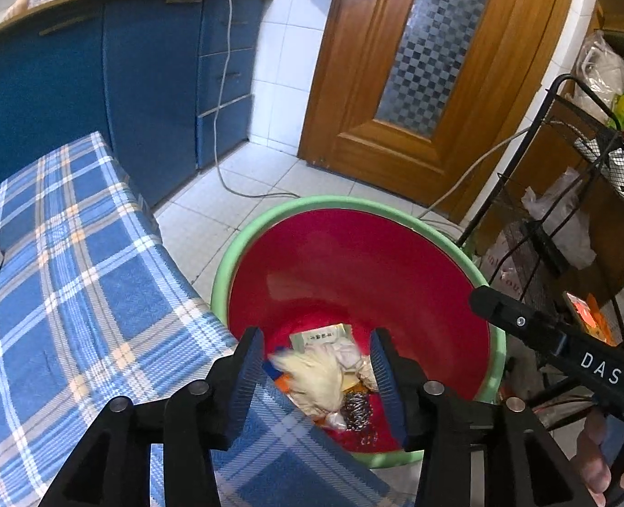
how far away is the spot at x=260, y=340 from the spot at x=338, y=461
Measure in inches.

2.9 inches

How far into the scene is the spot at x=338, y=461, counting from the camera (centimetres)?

11.0 centimetres

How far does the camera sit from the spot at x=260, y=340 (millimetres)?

114 millimetres

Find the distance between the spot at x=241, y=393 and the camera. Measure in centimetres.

8.0 centimetres

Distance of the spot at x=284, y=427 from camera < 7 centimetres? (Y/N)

N

